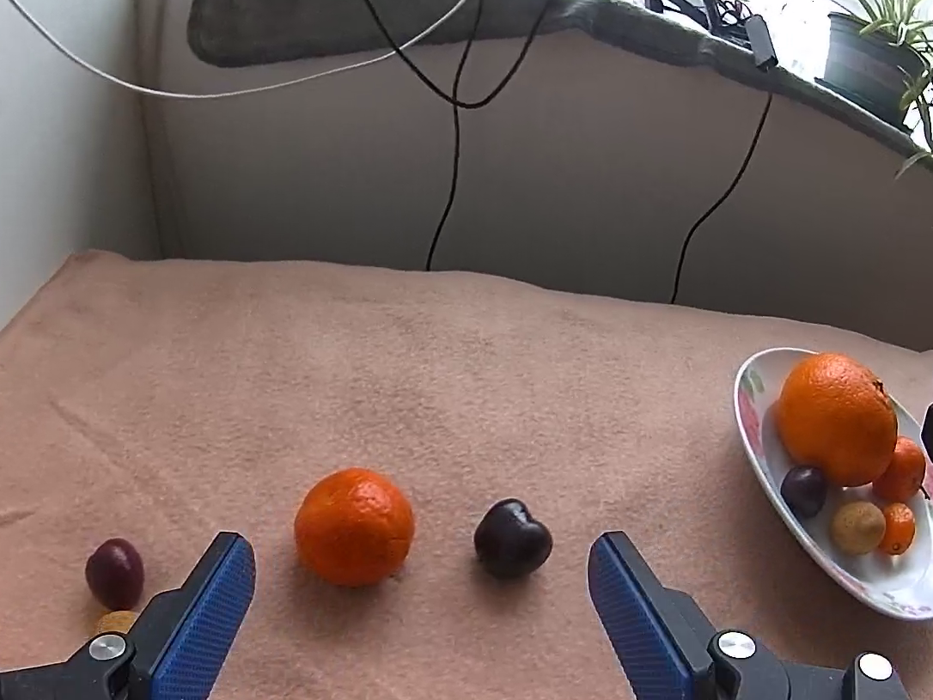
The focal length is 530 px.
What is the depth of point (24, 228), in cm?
24.4
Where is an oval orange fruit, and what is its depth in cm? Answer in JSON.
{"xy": [353, 526], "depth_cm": 15.8}
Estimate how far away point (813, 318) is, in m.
0.491
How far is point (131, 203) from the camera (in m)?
0.380
